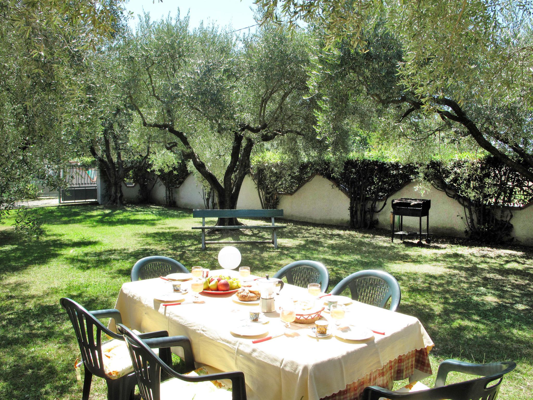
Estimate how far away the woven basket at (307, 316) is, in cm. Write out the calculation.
Endpoints: (294, 321), (324, 308)
True size ~ 21.2 cm
Size in the image = sqrt((324 - 294)**2 + (321 - 308)**2) = 33 px
Focal length ~ 390 px
Distance from the camera = focal length * true size / size in the image = 390 * 21.2 / 33 = 250.5 cm
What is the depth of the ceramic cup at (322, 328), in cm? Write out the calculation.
Endpoints: (321, 319), (321, 335)
True size ~ 9.4 cm
Size in the image = 335 - 319 = 16 px
Distance from the camera = focal length * true size / size in the image = 390 * 9.4 / 16 = 229.1 cm
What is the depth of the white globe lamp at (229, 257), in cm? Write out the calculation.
Endpoints: (217, 257), (241, 257)
True size ~ 22.4 cm
Size in the image = 241 - 217 = 24 px
Distance from the camera = focal length * true size / size in the image = 390 * 22.4 / 24 = 364.0 cm
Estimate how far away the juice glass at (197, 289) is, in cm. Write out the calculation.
Endpoints: (196, 278), (198, 301)
True size ~ 18.3 cm
Size in the image = sqrt((198 - 196)**2 + (301 - 278)**2) = 23 px
Distance from the camera = focal length * true size / size in the image = 390 * 18.3 / 23 = 310.3 cm
